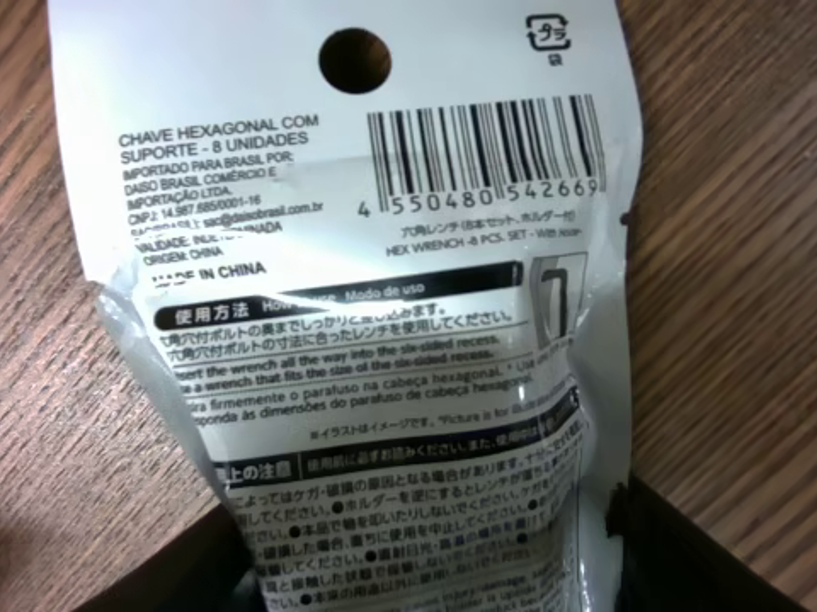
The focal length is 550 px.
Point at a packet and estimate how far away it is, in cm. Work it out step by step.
Location: (395, 340)
Edge pixels: (99, 306), (623, 306)
Apparent size = 623 - 99 = 524 px
Physical size ≈ 7.3 cm
Depth = focal length · physical size / apparent size = 550 · 7.3 / 524 = 7.7 cm
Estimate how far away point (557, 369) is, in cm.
7.6
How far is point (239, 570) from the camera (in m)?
0.070
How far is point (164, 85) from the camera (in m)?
0.074
